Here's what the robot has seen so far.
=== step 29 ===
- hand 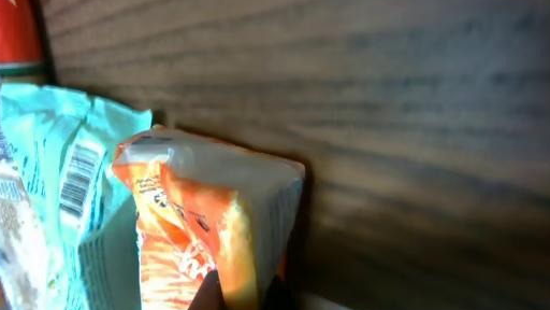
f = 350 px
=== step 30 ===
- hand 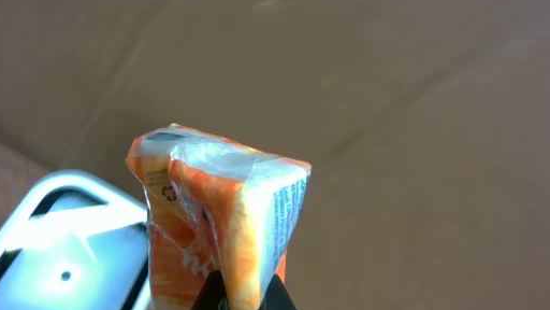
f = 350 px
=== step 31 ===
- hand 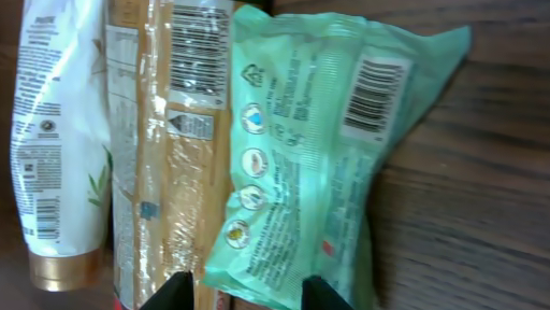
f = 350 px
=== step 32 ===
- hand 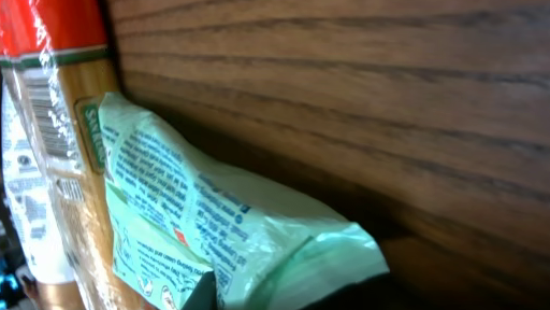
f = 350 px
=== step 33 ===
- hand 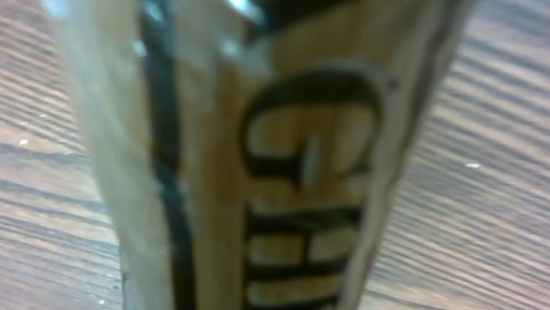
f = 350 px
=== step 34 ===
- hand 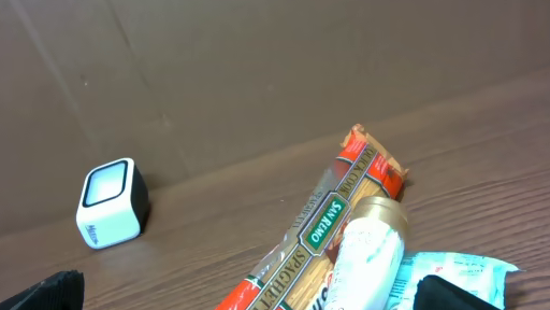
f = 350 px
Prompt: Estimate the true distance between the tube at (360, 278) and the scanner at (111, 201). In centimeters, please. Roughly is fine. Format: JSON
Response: {"value_cm": 39}

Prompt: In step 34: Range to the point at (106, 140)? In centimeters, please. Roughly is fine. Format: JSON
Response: {"value_cm": 61}

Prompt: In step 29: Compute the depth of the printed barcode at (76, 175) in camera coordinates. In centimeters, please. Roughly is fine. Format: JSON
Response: {"value_cm": 11}

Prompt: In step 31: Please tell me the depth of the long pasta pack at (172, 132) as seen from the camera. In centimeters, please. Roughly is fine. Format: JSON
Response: {"value_cm": 15}

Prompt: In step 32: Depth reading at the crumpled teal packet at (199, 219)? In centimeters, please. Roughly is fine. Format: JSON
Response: {"value_cm": 9}

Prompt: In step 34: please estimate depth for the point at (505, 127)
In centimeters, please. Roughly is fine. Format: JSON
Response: {"value_cm": 48}

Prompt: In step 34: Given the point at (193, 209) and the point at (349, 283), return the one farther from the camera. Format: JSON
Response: {"value": "point at (193, 209)"}

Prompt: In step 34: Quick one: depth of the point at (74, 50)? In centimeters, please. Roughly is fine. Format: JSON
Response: {"value_cm": 55}

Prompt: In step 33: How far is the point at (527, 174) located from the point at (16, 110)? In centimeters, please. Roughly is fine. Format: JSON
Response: {"value_cm": 16}

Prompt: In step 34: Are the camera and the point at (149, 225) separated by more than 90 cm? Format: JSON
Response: {"value": false}

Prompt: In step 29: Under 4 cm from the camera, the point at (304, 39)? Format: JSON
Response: {"value": false}

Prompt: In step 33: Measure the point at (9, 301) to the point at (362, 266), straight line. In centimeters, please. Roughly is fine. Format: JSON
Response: {"value_cm": 18}

